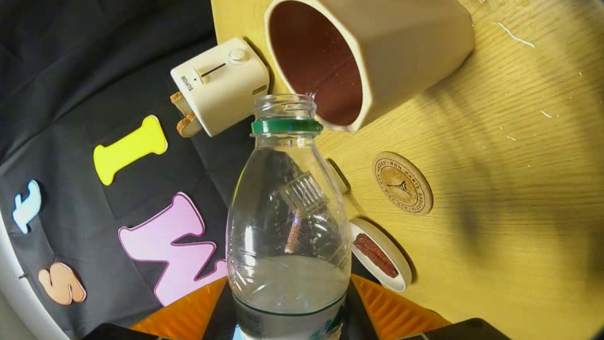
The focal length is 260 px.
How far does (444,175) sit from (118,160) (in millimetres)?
861

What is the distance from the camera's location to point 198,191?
0.679m

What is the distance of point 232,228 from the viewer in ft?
0.362

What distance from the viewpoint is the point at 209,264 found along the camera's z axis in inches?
24.84

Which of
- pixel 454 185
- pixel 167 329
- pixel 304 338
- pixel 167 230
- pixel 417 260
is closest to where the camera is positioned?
pixel 167 329

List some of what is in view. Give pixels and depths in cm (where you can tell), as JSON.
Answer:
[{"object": "cup", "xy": [369, 48], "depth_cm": 9.4}, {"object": "uncapped bottle", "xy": [288, 250], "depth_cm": 10.2}, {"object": "table", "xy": [540, 195]}, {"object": "coaster", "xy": [402, 183], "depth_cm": 32.9}]

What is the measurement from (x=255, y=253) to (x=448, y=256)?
0.344 metres

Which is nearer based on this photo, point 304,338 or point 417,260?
point 304,338

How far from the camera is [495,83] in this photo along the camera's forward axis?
0.144 meters

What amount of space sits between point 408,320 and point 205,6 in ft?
3.526

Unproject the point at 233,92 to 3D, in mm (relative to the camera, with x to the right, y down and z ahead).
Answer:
(-116, -152, 416)

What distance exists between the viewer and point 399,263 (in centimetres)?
39.7

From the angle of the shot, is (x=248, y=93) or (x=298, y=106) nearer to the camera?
(x=298, y=106)

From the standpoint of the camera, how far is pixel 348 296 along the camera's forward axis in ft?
0.373

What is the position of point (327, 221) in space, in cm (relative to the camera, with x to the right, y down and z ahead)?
(1.1, 2.5, 10.8)

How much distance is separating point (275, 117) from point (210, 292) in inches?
4.14

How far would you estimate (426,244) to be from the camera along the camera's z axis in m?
0.364

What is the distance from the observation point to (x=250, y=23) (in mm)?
397
